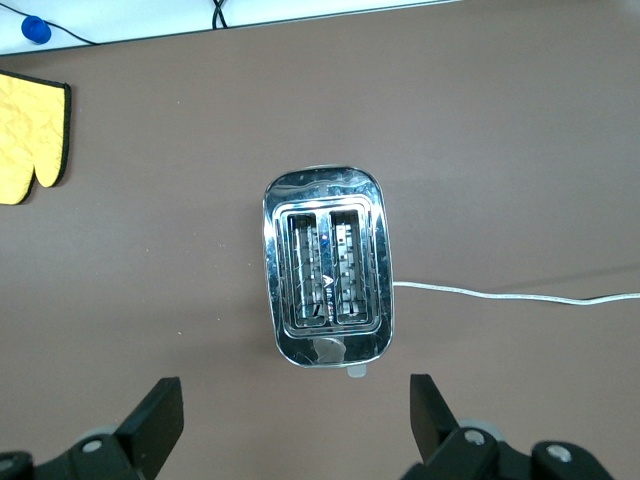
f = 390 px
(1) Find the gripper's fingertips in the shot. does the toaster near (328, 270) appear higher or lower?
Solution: higher
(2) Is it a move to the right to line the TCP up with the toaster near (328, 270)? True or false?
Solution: true
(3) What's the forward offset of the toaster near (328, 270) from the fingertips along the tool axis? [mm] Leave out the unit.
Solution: 311
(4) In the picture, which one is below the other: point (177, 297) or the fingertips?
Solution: the fingertips
